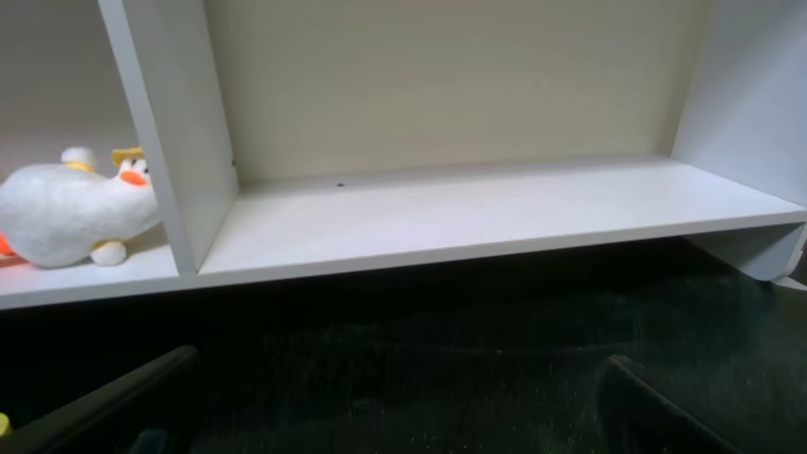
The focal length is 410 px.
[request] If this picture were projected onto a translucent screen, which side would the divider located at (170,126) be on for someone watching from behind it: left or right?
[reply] Right.
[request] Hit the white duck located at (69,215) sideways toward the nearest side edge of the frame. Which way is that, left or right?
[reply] Left.
